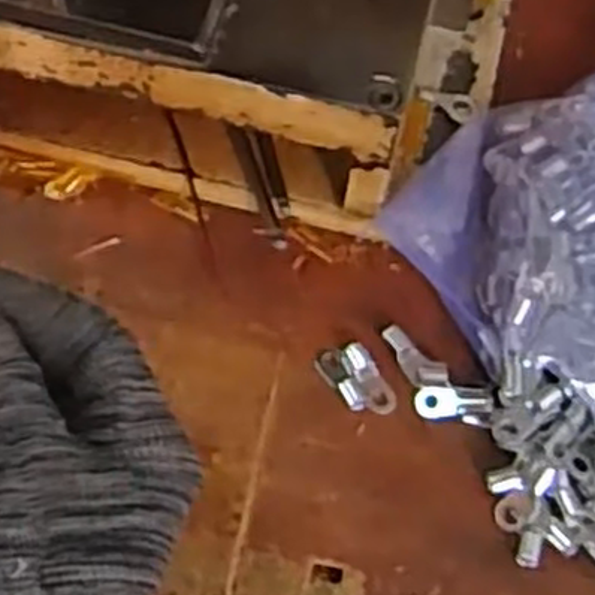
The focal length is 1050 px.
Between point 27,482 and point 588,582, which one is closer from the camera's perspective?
point 27,482

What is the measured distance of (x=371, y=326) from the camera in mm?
423

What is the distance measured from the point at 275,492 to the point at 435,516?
0.195ft

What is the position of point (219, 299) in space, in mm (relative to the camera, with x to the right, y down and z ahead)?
(-32, 1, 428)

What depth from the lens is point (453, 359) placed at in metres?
0.417

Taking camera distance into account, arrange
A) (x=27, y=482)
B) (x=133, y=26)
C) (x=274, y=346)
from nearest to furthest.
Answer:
1. (x=27, y=482)
2. (x=133, y=26)
3. (x=274, y=346)

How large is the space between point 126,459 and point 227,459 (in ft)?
0.346

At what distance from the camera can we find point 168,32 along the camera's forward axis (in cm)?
37.1

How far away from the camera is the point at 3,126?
445 millimetres

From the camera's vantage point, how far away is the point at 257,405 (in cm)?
40.7

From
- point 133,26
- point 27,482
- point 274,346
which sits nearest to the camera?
point 27,482

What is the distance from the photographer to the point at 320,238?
444 millimetres

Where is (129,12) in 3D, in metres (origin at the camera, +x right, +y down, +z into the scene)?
(-0.060, -0.102, 0.374)

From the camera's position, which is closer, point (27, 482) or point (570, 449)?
point (27, 482)

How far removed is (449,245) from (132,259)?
0.427 ft

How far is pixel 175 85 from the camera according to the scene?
15.24 inches

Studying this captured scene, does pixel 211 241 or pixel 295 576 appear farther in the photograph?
pixel 211 241

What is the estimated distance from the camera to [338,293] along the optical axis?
431mm

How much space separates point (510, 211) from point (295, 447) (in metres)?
0.125

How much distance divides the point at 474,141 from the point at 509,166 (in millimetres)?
23

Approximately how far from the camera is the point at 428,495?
1.285 ft

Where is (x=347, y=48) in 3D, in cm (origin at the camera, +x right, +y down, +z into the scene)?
(1.8, -9.0, 38.2)

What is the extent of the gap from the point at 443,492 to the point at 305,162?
14.5cm
